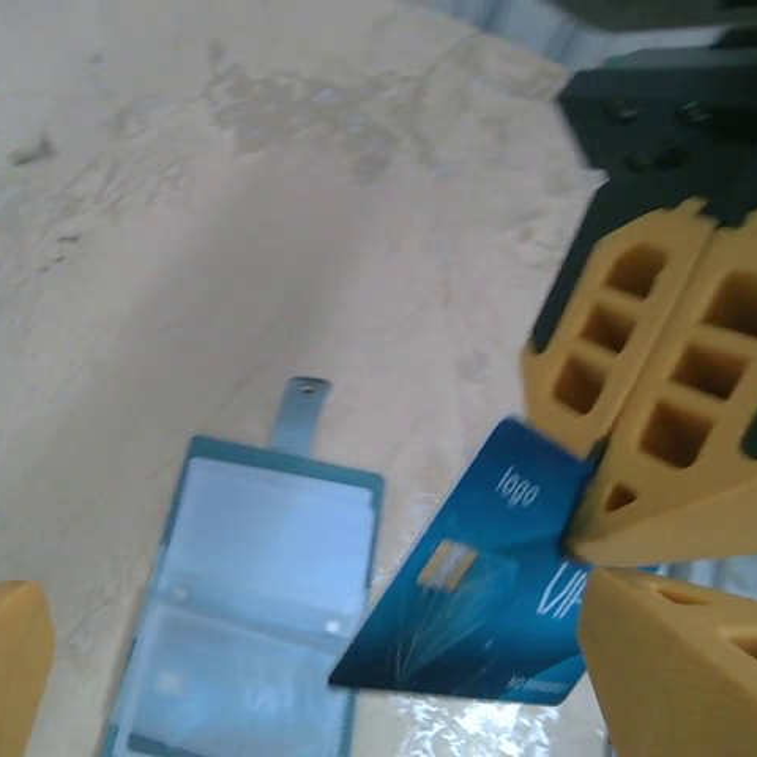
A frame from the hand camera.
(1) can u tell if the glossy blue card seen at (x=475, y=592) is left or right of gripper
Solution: Right.
